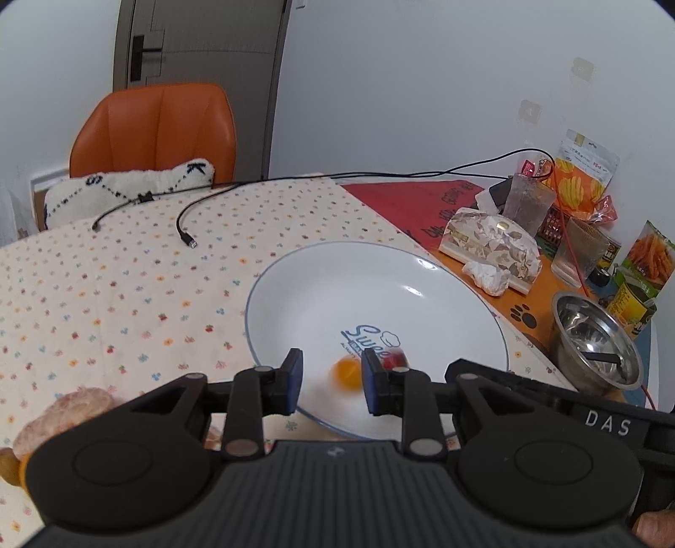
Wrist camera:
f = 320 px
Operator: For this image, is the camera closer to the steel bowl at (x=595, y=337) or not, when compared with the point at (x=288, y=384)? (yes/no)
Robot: no
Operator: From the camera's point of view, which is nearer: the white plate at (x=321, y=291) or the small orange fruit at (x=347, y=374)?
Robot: the small orange fruit
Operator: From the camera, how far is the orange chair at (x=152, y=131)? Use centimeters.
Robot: 66.0 centimeters
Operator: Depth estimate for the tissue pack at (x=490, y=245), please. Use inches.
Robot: 14.4 inches
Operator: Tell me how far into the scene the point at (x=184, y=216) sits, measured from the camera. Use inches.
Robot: 14.9 inches
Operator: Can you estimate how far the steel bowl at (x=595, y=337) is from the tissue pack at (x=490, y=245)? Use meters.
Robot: 0.186 meters
